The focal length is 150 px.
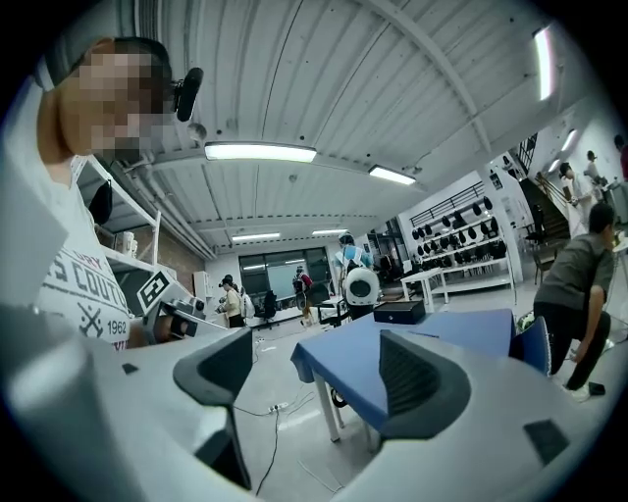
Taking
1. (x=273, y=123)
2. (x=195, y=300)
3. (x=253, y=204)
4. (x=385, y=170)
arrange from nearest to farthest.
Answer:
(x=195, y=300), (x=273, y=123), (x=385, y=170), (x=253, y=204)

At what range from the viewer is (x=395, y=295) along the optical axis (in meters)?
3.848

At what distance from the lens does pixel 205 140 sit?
1.209m

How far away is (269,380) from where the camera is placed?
4.855 feet

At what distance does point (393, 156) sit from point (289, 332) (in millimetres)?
4232

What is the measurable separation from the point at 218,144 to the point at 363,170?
2094mm

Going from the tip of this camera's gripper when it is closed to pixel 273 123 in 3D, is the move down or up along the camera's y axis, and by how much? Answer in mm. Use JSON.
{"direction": "up", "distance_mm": 1503}

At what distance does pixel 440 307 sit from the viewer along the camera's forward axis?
2.276 meters

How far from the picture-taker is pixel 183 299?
0.597ft

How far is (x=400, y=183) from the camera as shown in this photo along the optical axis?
2.897 metres

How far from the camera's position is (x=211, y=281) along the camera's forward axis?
358.8cm

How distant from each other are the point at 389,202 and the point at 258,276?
4.323 m

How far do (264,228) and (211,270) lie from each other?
2106 mm

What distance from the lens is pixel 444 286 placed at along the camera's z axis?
7.873ft

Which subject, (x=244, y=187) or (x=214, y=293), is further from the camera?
(x=214, y=293)

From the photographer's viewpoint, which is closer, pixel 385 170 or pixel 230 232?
pixel 385 170

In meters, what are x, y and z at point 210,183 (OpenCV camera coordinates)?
(-1.580, -1.075, 1.866)

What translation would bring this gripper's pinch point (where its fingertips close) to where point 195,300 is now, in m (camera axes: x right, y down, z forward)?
(-0.188, 0.023, 0.094)

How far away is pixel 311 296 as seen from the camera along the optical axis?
8.917 feet

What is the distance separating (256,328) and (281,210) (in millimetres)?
3493

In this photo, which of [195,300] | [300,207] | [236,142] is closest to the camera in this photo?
[195,300]

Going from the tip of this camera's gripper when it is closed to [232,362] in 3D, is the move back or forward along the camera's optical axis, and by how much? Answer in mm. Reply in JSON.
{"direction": "back", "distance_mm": 48}

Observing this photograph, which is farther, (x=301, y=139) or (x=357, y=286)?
(x=301, y=139)

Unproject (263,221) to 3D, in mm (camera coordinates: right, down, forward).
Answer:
(-1185, -774, 3322)

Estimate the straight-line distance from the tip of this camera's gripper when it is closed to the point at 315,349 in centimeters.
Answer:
61.4

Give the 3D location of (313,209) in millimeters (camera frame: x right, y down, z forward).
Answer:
(-15, -1070, 3444)

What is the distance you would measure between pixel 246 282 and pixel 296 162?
11.649ft
